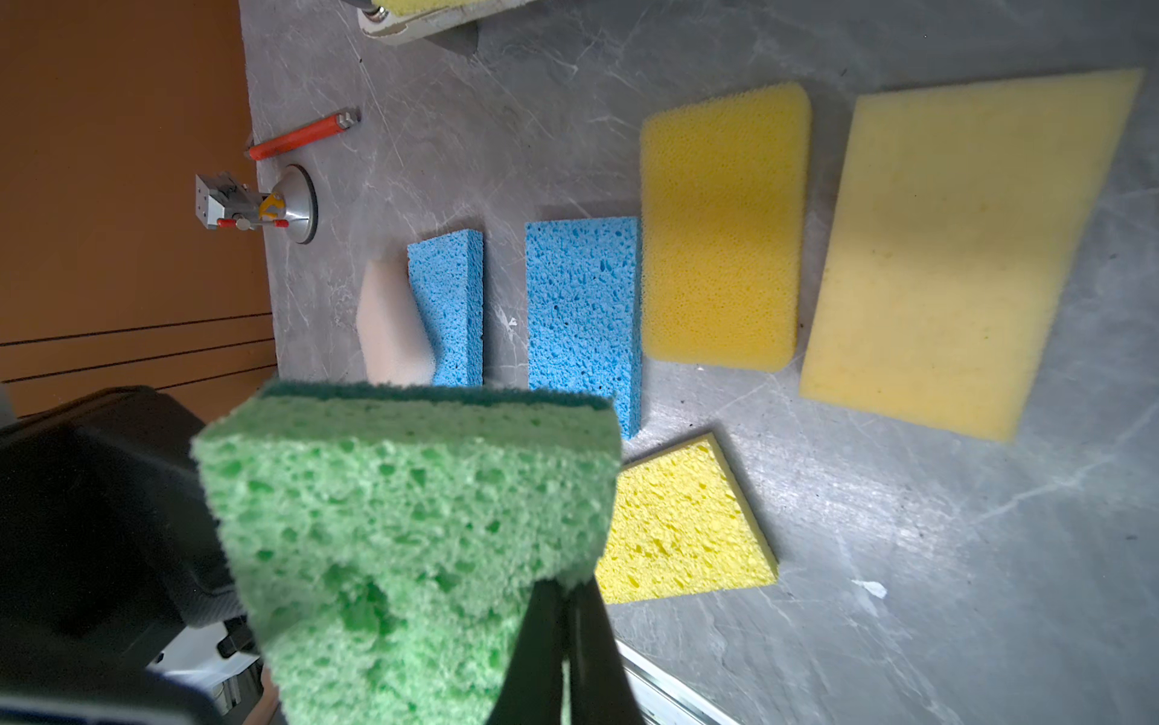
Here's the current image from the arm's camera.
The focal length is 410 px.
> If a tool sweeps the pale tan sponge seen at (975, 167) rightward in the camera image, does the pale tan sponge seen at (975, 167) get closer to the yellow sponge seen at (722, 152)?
No
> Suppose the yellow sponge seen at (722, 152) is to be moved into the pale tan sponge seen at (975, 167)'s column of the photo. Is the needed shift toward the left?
No
